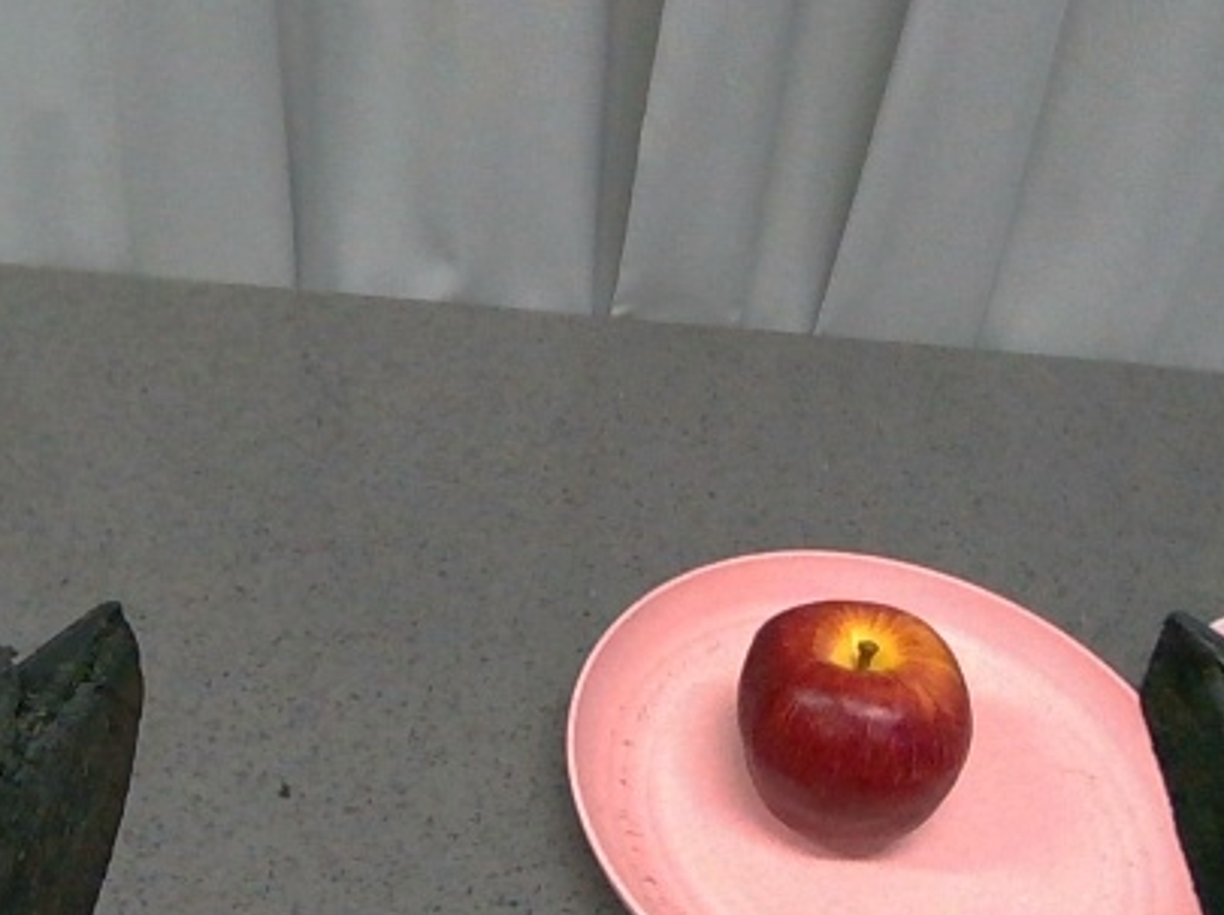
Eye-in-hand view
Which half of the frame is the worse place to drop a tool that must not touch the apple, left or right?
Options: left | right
right
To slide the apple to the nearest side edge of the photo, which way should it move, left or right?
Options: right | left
right
